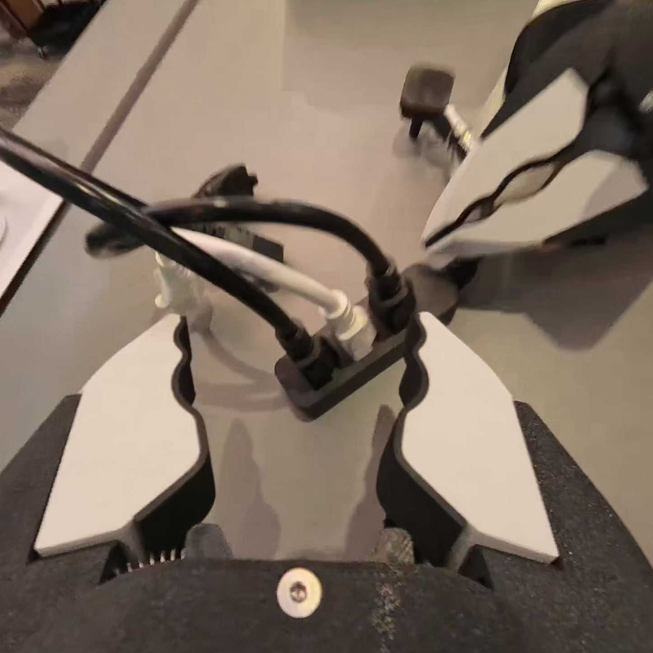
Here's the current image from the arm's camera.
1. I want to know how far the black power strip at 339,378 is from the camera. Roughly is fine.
About 0.21 meters.
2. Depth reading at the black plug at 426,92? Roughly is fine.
About 0.27 meters.
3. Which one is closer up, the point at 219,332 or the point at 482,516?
The point at 482,516.
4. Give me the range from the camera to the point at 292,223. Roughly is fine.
About 0.13 meters.
